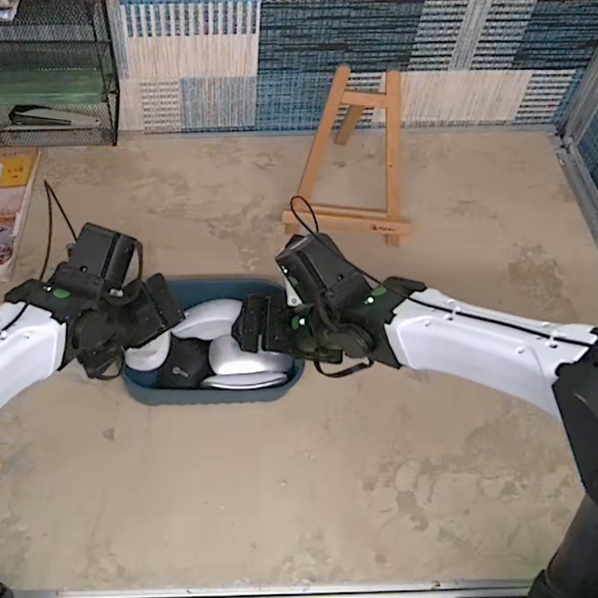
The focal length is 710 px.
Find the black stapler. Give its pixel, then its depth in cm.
(24, 113), 111.7 cm
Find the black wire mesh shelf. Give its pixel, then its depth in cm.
(23, 78), 113.2 cm
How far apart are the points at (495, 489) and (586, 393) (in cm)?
44.7
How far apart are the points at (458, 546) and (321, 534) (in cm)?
15.8
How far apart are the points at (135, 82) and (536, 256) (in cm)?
68.7
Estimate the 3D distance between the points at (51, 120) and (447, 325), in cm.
72.2
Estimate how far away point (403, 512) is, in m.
0.836
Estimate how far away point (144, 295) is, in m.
0.812
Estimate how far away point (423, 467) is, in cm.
87.0
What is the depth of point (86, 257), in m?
0.711
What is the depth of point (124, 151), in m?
1.218
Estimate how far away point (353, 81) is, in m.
1.186
